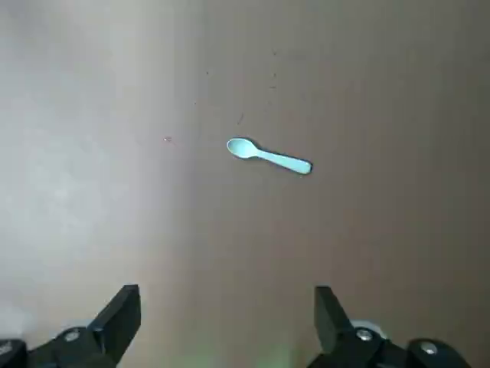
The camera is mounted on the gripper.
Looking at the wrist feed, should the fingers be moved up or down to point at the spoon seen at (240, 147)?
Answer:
Up.
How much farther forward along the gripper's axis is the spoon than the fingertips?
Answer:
395 millimetres.
